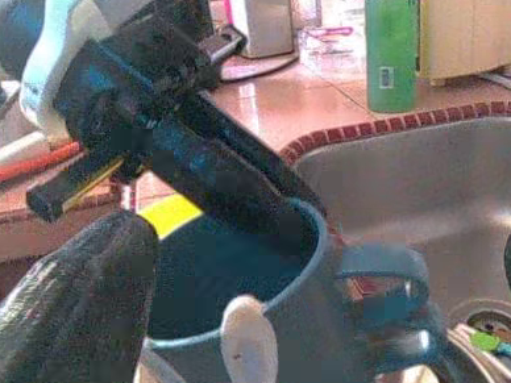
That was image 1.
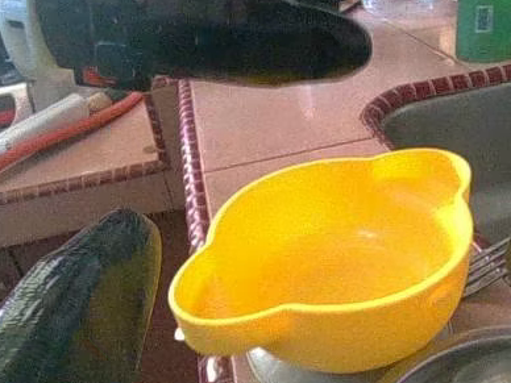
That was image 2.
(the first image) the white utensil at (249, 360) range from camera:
158 millimeters
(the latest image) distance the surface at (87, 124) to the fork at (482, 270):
658 millimeters
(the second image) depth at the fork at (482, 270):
263 millimeters
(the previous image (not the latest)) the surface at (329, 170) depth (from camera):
596 millimeters
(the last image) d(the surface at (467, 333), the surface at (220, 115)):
368 millimeters
